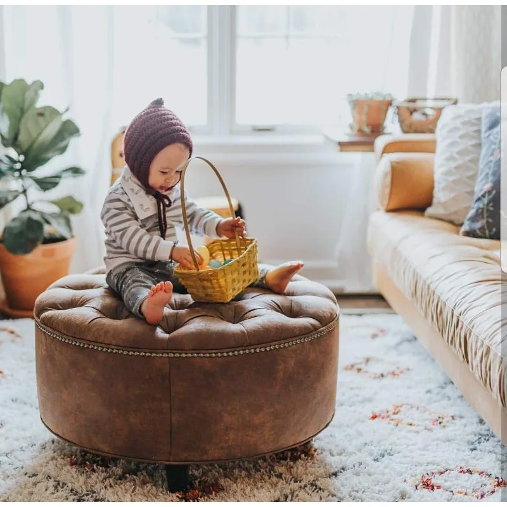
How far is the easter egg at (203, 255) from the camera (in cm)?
197.1
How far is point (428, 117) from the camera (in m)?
3.092
